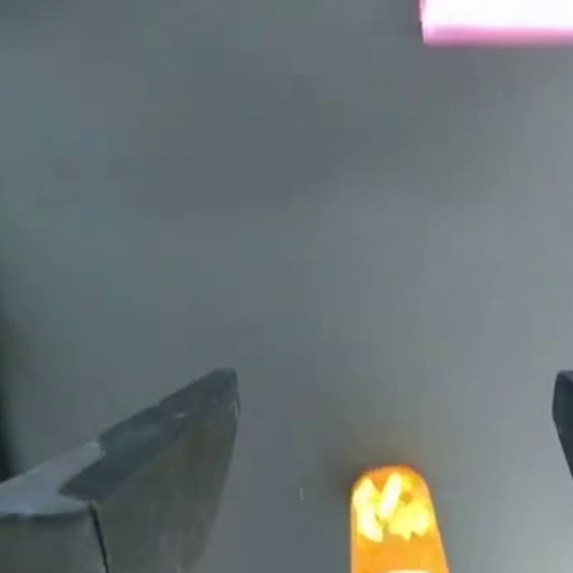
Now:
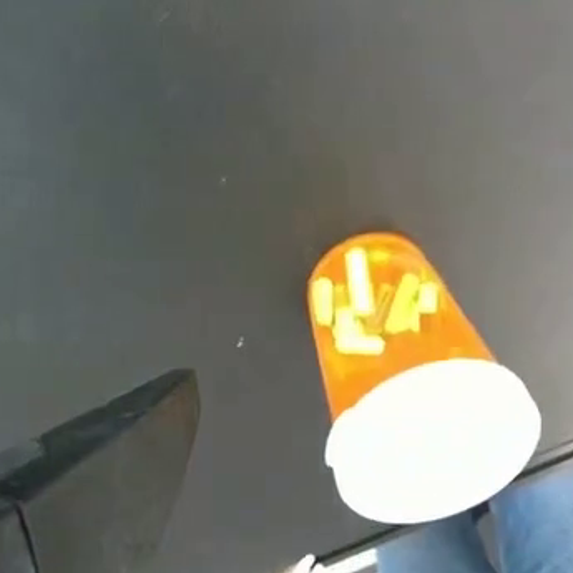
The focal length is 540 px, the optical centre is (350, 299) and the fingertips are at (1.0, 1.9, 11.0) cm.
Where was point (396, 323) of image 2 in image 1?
[396, 527]
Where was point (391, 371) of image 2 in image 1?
[388, 566]
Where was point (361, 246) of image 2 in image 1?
[399, 473]
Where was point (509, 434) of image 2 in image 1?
out of view
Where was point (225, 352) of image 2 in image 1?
[284, 495]
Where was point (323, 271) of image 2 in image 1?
[372, 476]
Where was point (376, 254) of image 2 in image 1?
[404, 484]
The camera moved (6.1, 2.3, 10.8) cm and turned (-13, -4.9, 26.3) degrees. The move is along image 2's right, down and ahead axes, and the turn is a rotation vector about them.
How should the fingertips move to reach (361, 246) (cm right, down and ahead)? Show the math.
Same point in image 1: (399, 473)
Lens distortion: small
Without the rotation = (399, 473) rotated by (13, 4.9, -26.3) degrees = (485, 302)
Disparity in x = 485 - 361 = 124 px
Pixels from centre = 485 - 350 = 135 px
Depth = (focal length · move right - pixels from centre · move ahead) / disparity = (540 · 6.1 - 135 · 10.8) / 124 = (3294 - 1458) / 124 = 1836 / 124 = 14.8 cm
Right of the camera = (x - centre x) · depth / focal length = (361 - 350) · 14.8 / 540 = 0.3 cm
Down from the camera = (y - centre y) · depth / focal length = (246 - 299) · 14.8 / 540 = -1.5 cm
From the fingertips = (right, down, depth) - fingertips = (0.3, -1.5, 14.8) - (1.0, 1.9, 11.0) = (-0.7, -3.4, 3.8) cm
Between the fingers? no
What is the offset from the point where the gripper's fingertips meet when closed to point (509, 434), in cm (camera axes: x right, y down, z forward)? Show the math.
Same point in image 1: out of view, so can't triangulate
Depth by eye ≈ 11.9 cm
Right of the camera = (x - centre x) · depth / focal length = (509 - 350) · 11.9 / 540 = 3.5 cm
Down from the camera = (y - centre y) · depth / focal length = (434 - 299) · 11.9 / 540 = 3.0 cm
From the fingertips = (right, down, depth) - fingertips = (3.5, 3.0, 11.9) - (1.0, 1.9, 11.0) = (2.5, 1.1, 0.9) cm
Between the fingers? maybe
